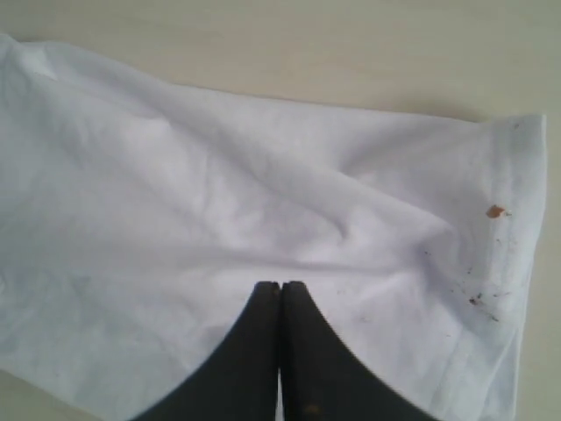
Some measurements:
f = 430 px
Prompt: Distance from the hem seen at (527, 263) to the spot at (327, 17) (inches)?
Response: 7.0 in.

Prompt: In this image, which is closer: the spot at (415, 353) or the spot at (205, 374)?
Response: The spot at (205, 374).

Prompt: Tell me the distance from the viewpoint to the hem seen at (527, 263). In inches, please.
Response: 8.8 in.

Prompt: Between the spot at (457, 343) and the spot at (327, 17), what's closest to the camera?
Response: The spot at (457, 343).

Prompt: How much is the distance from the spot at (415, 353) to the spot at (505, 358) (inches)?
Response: 1.7 in.

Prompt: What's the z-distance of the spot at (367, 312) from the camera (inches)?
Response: 9.4 in.

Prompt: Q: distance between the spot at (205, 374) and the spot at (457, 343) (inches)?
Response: 7.6 in.

